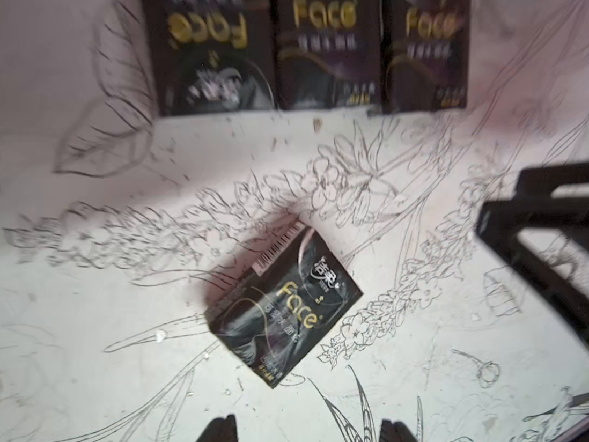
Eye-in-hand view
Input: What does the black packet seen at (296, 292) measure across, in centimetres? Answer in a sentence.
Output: Measured across, the black packet seen at (296, 292) comes to 6.1 centimetres.
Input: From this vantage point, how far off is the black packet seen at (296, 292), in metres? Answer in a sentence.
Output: Measured from the camera, the black packet seen at (296, 292) is 0.164 metres away.
